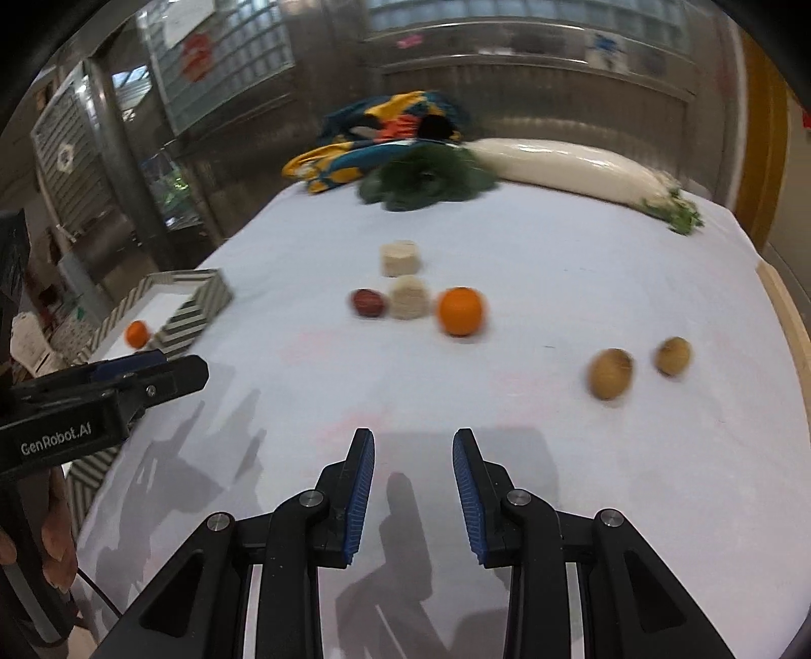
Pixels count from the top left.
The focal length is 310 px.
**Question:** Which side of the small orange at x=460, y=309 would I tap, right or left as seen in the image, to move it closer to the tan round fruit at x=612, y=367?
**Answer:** left

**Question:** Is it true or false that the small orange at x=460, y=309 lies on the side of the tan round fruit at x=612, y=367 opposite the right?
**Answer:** true

